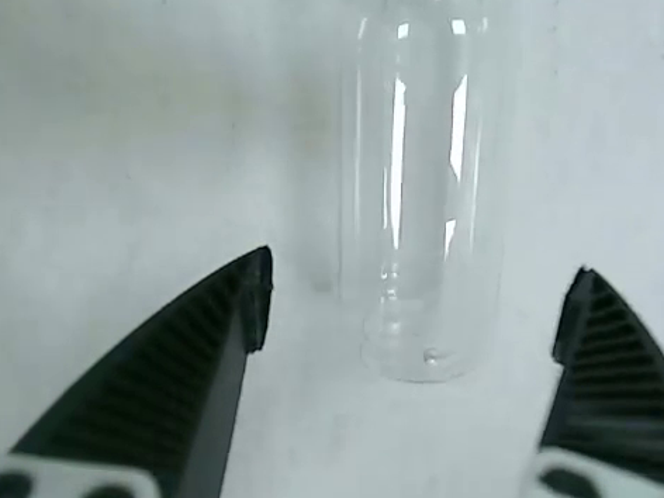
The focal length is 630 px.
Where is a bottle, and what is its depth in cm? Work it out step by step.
Pixel: (425, 92)
Endpoints: (341, 122), (507, 125)
Span in the image = sqrt((507 - 341)^2 + (125 - 122)^2) = 166 px
Physical span: about 4.8 cm
Depth = focal length * physical span / span in the image = 630 * 4.8 / 166 = 18.2 cm
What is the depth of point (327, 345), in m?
0.200
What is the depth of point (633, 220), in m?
0.193
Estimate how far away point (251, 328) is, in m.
0.126
